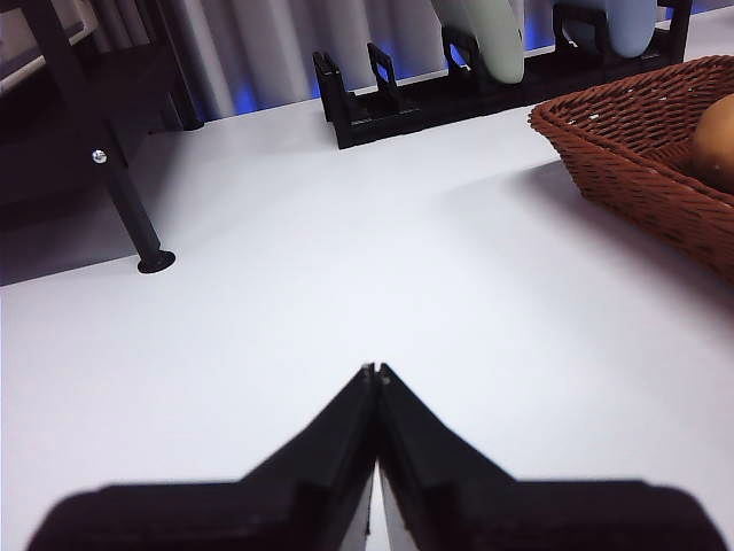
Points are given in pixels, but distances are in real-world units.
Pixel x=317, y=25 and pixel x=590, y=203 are 531 millimeters apart.
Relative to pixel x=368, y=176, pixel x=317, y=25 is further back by 250 millimeters.
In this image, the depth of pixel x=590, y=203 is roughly 398 millimeters.
